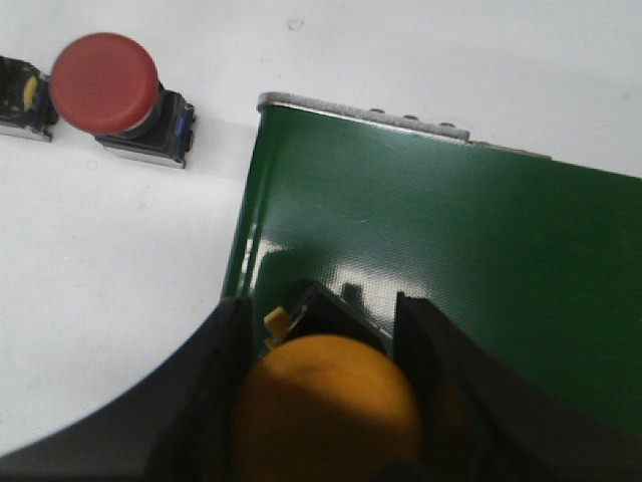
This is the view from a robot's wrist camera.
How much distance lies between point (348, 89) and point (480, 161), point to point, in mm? 100 mm
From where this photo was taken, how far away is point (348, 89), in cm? 26 cm
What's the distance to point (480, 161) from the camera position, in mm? 185 mm
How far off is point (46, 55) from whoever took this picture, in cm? 26 cm
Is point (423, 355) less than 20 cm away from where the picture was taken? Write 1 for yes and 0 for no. 1
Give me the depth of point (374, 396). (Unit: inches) 4 in
